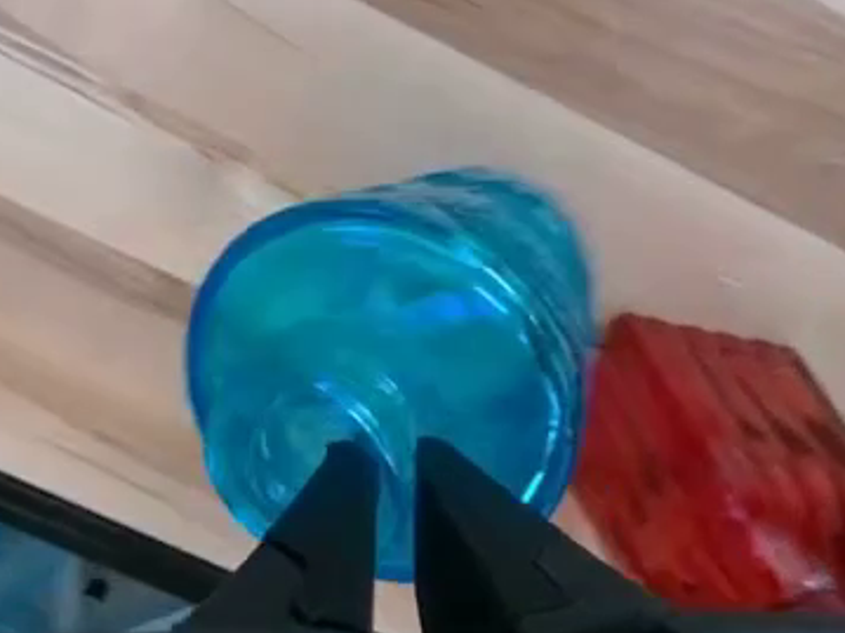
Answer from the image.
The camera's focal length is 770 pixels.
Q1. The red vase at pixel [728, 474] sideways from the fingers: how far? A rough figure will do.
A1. 8 cm to the right

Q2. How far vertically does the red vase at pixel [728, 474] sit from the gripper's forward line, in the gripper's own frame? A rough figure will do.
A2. 3 cm down

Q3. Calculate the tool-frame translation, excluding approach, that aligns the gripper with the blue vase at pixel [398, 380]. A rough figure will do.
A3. 0 cm to the right / 1 cm up

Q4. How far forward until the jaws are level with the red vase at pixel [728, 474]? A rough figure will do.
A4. About 5 cm

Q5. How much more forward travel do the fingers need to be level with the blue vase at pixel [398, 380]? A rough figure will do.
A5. About 1 cm

